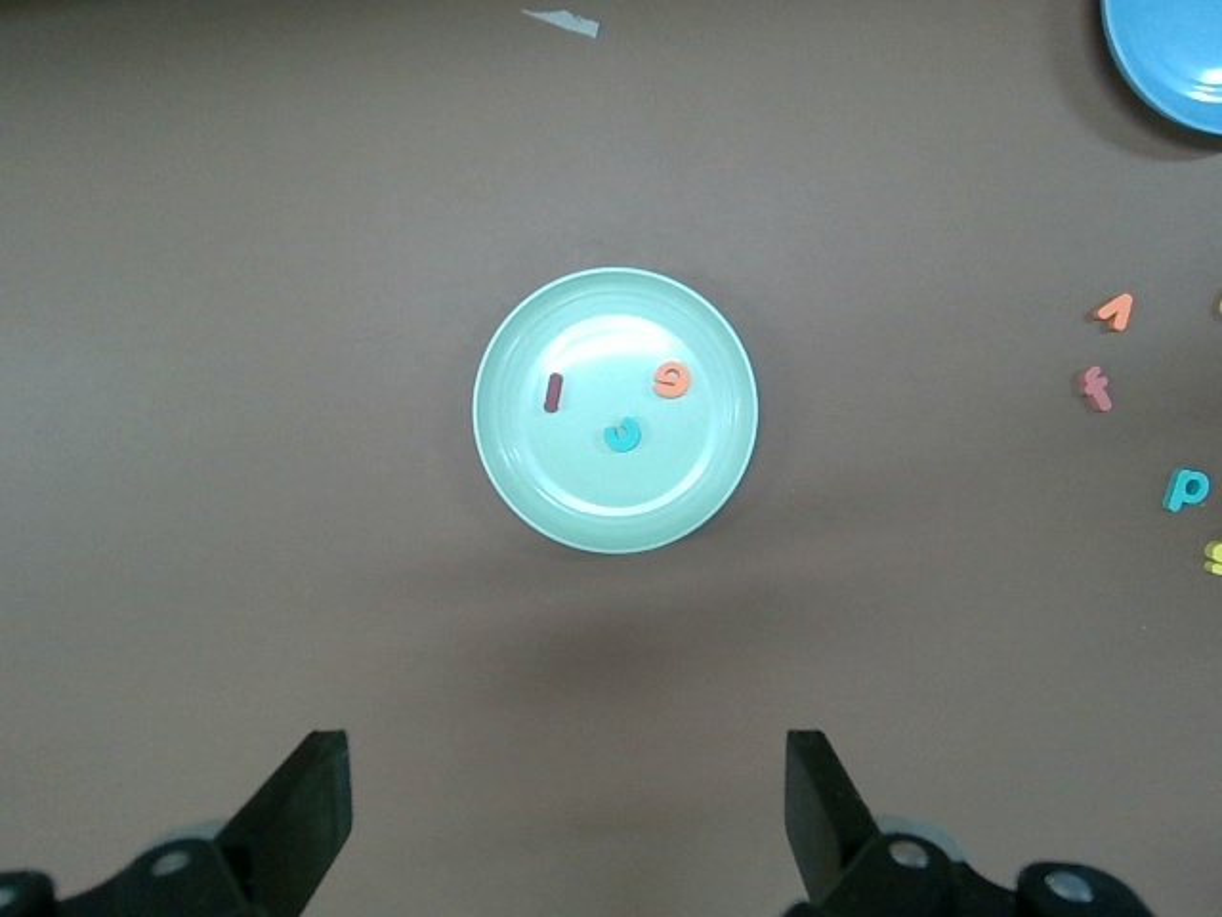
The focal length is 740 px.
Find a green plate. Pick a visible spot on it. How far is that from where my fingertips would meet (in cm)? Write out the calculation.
Where the fingertips would meet: pixel (570, 746), depth: about 16.4 cm
Green plate: pixel (611, 505), depth: about 53.5 cm
Ahead = object depth - fingertip depth = 53.5 - 16.4 = 37.1 cm
Right of the fingertips: about 0.7 cm
Down from the fingertips: about -3.5 cm
Distance = sqrt(ahead^2 + right^2 + down^2) = sqrt(37.1^2 + 0.7^2 + (-3.5)^2) = 37.3 cm
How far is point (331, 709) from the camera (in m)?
0.563
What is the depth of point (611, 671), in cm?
55.8
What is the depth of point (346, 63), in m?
0.508
